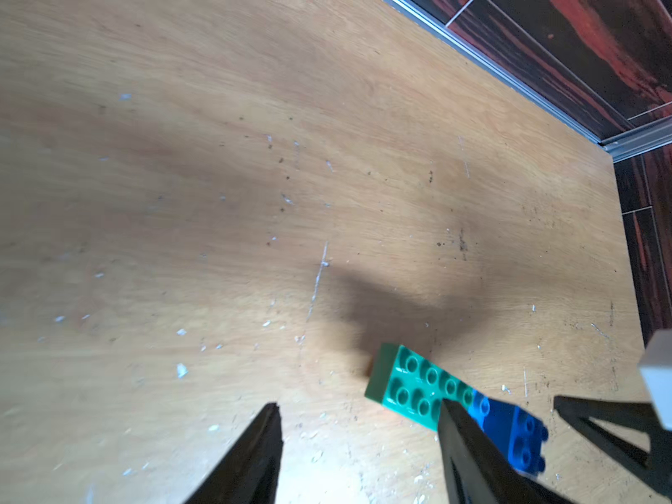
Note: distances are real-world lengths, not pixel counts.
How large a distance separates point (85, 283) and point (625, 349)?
725 mm

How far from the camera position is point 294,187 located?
22.9cm

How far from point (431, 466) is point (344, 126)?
29.7cm

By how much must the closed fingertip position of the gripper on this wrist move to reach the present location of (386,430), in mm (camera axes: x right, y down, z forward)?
(36, 86, 134)

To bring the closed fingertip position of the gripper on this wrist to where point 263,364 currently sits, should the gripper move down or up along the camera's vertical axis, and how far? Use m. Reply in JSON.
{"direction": "down", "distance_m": 0.021}

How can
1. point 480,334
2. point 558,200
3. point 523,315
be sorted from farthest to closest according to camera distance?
1. point 558,200
2. point 523,315
3. point 480,334

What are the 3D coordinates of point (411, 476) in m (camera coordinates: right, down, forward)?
(0.064, 0.177, 0.232)

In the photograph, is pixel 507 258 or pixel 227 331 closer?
pixel 227 331

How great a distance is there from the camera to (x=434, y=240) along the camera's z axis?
0.949 ft

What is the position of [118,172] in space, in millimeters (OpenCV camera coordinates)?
(-130, -45, 180)

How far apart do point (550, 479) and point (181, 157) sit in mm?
481

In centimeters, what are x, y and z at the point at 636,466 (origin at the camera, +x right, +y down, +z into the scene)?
(18.3, 12.3, 15.8)

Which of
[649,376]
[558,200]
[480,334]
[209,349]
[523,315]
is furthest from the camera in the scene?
[558,200]

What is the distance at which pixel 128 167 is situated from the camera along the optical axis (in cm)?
18.3

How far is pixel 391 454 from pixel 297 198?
0.687 ft

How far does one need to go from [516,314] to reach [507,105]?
0.297 m

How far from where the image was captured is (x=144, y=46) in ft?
0.654

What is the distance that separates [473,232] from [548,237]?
0.175m

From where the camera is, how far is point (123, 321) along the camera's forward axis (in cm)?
16.8

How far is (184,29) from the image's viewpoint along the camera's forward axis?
8.39 inches

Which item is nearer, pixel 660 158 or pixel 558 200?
pixel 558 200

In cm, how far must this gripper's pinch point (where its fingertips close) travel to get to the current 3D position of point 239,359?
12.0

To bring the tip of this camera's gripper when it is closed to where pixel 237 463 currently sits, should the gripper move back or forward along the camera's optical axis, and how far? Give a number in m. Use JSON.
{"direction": "back", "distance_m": 0.025}

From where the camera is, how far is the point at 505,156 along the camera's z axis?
0.385 m

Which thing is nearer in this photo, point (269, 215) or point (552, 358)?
point (269, 215)

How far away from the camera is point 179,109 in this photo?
7.95 inches

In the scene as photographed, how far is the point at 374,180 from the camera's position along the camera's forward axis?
0.267 meters
